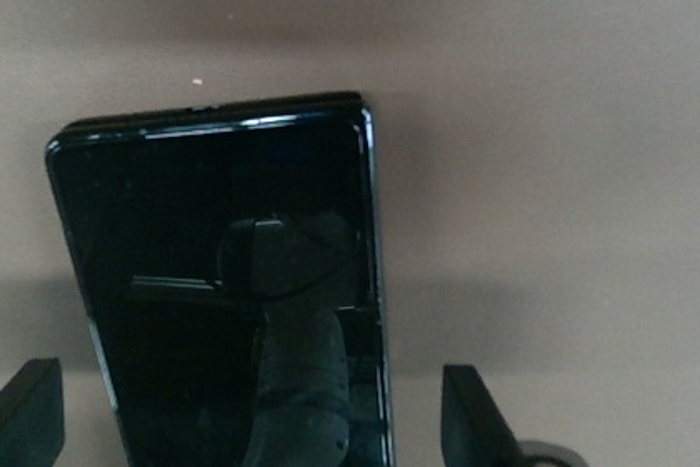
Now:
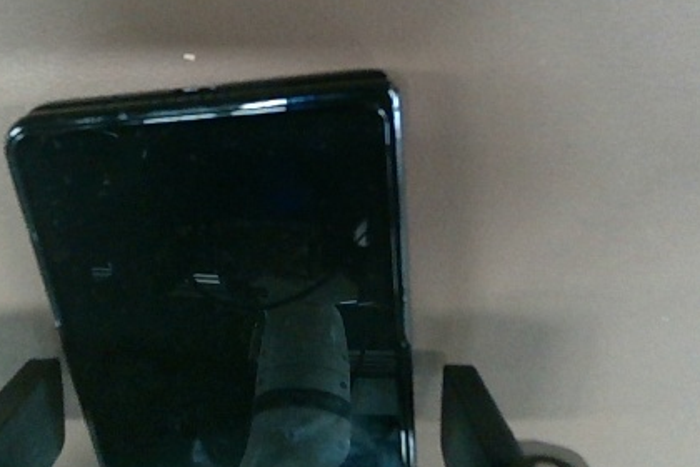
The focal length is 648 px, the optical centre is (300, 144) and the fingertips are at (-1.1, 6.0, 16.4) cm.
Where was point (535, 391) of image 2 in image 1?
[497, 351]
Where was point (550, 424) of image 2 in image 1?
[510, 382]
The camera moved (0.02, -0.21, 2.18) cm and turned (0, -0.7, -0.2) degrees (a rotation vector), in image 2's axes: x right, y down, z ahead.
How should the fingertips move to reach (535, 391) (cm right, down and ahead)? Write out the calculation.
In image 1: (497, 351)
Lens distortion: small
With the camera's turn undone = (497, 351) rotated by (0, 0.7, 0.2) degrees = (505, 352)
Shift in y = 352 − 391 = -39 px
Pixels from centre = 352 − 144 = 208 px
Depth = (focal length × move down − pixels from centre × move ahead) / shift = (648 × (-0.21) − 208 × 2.18) / (-39) = (-136.08 − 453.44) / (-39) = -589.52 / (-39) = 15.1 cm
Right of the camera = (x − centre x) × depth / focal length = (535 − 300) × 15.1 / 648 = 5.5 cm
Down from the camera = (y − centre y) × depth / focal length = (391 − 144) × 15.1 / 648 = 5.8 cm
From the fingertips = (right, down, depth) − fingertips = (5.5, 5.8, 15.1) − (-1.1, 6.0, 16.4) = (6.6, -0.2, -1.3) cm
Would the fingertips close on that exact spot? no
